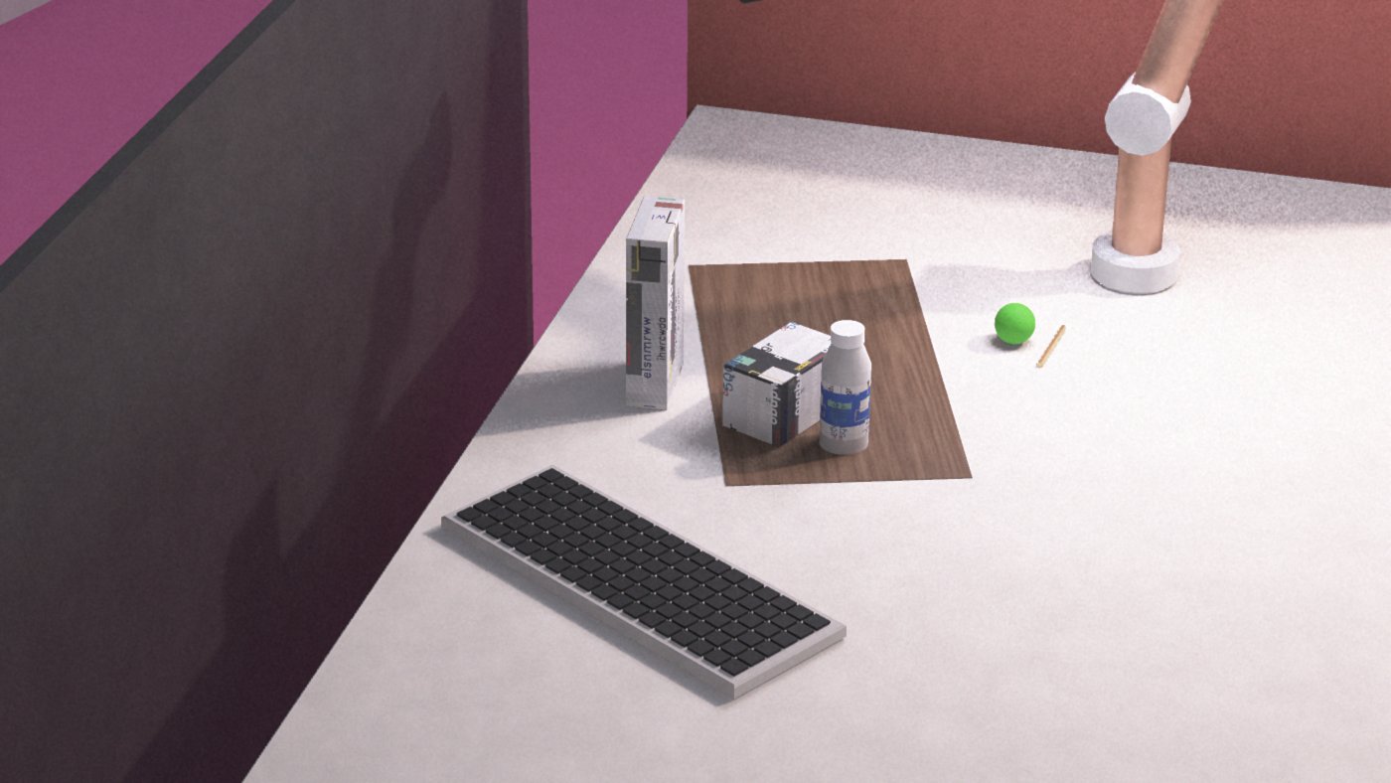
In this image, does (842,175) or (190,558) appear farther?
(842,175)

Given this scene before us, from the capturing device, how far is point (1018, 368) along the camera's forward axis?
3.033 meters

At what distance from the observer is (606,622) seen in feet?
8.657

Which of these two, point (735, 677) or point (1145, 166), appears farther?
point (1145, 166)

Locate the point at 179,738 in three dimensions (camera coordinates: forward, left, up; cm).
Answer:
(286.0, 46.0, -31.0)

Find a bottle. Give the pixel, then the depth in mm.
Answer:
[846, 391], 2854 mm

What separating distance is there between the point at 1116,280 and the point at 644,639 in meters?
0.783

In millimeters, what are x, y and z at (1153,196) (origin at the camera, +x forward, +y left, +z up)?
(3132, -447, 191)

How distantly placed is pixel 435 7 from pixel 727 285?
424 millimetres

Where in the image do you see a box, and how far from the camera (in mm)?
(776, 385), 2867 mm

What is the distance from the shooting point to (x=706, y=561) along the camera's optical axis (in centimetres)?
269.7

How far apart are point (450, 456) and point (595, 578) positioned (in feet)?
2.892

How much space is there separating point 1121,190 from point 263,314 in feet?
2.788

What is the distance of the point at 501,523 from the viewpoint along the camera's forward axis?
275.4 centimetres

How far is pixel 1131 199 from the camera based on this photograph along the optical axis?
3.136 meters

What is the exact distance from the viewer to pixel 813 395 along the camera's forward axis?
291.6 cm

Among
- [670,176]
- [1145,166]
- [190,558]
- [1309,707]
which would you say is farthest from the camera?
[670,176]

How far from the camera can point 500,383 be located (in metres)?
3.675

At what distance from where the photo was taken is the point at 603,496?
9.148 ft
